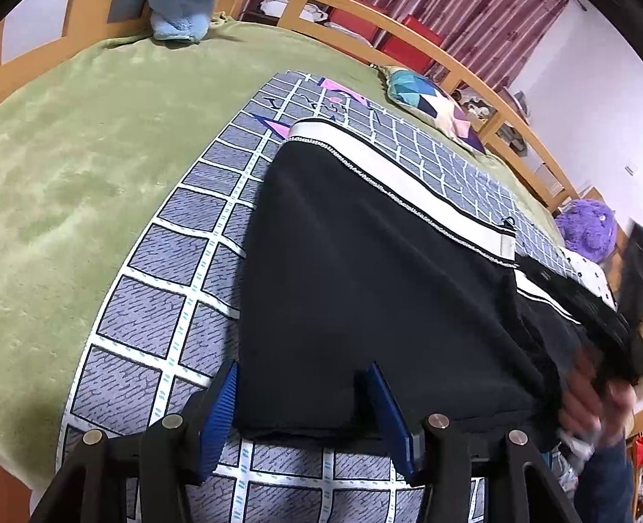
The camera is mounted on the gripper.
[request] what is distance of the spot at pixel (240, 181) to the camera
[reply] Roughly 20.1 centimetres from the viewpoint.
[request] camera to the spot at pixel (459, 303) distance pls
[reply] That's 19.3 centimetres.
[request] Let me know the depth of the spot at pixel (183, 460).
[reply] The camera is 5.5 centimetres from the spot at pixel (183, 460).
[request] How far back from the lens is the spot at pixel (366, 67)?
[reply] Somewhere near 81.6 centimetres.
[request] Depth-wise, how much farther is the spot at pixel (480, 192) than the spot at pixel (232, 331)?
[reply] 36.8 centimetres behind.
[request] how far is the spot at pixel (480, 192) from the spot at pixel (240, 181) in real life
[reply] Around 48.9 centimetres, point to point.
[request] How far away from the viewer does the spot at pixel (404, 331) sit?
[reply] 16.3 centimetres or so.
